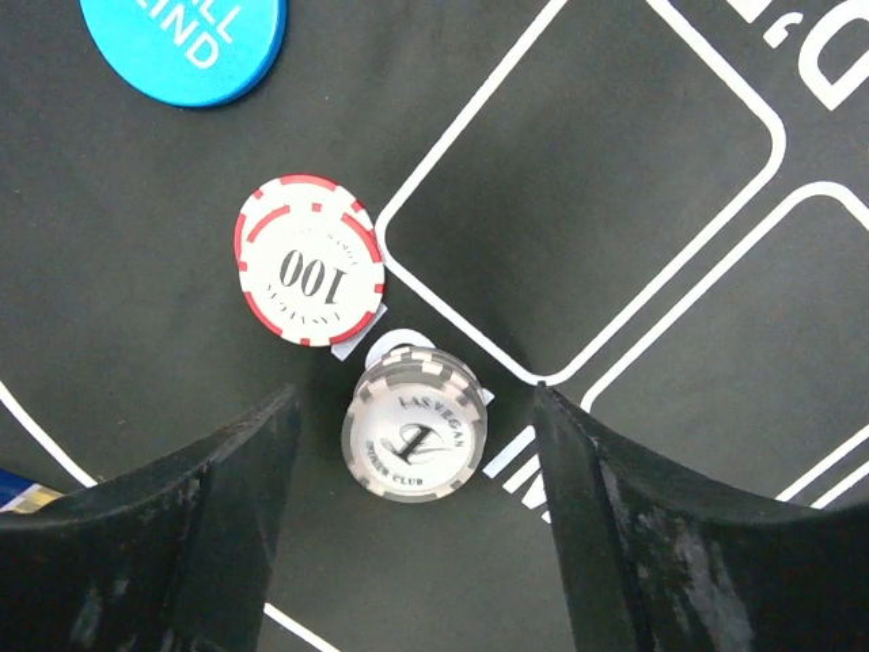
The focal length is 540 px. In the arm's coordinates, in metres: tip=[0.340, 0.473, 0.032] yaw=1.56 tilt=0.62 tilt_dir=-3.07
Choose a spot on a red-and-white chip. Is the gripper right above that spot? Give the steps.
Red-and-white chip: pixel (312, 272)
Spot straight below the gripper: (416, 399)
Offset right in the picture ≈ -0.027 m
Offset up in the picture ≈ 0.036 m
Picture right, in the arm's axes = (cos(yaw), sin(yaw)) = (cos(1.56), sin(1.56)) = (0.011, 1.000)
Picture up, in the arm's axes = (-sin(yaw), cos(yaw)) = (-1.000, 0.011)
Move = offset right × picture right + offset up × picture up = -0.027 × (0.011, 1.000) + 0.036 × (-1.000, 0.011) = (-0.036, -0.027) m
Goal = tip + move = (0.340, 0.473) + (-0.036, -0.027) = (0.304, 0.446) m
Length of the move = √((-0.036)² + (-0.027)²) = 0.045 m
Lined up (within 0.02 m)? 0.045 ≥ 0.02, so no
